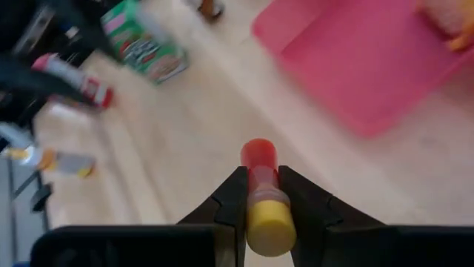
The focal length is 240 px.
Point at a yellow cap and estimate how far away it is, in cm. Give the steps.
Position in the image: (270, 226)
Endpoints: (247, 228), (295, 228)
Apparent size = 295 - 247 = 48 px
True size ~ 1.5 cm
Distance from the camera = focal length * true size / apparent size = 240 * 1.5 / 48 = 7.5 cm
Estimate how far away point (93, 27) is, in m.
0.198
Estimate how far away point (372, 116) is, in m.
0.258
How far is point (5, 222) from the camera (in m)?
1.998
